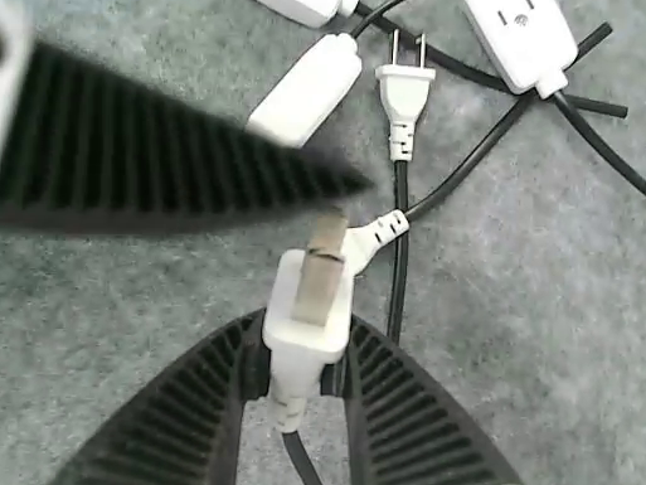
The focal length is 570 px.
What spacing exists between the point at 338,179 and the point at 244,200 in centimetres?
1.8

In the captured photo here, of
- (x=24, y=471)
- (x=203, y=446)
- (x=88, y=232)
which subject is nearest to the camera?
(x=88, y=232)

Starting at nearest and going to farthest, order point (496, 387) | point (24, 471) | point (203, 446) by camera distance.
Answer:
1. point (203, 446)
2. point (24, 471)
3. point (496, 387)

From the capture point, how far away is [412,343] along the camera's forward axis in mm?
239

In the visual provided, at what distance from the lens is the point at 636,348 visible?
25.8cm

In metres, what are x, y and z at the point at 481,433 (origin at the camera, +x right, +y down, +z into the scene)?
(0.025, 0.030, 0.090)

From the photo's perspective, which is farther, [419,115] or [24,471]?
[419,115]

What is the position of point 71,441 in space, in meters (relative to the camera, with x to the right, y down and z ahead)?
(-0.093, 0.074, 0.215)

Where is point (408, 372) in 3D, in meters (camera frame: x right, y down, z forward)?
(0.016, 0.024, 0.106)

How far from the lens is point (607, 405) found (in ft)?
0.832

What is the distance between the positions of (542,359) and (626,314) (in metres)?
0.048

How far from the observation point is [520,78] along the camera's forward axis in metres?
0.234

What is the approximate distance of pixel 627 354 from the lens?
0.844ft

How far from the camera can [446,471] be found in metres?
0.083

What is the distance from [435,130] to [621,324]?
0.405 feet

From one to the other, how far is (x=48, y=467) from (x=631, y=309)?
25.3cm

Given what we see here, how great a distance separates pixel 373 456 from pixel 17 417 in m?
0.176

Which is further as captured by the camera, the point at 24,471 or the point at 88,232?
the point at 24,471

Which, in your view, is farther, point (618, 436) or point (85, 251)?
point (618, 436)

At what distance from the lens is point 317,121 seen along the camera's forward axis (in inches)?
8.24

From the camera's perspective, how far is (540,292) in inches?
9.87

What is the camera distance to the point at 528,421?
24.6 cm

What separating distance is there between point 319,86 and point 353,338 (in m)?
0.122
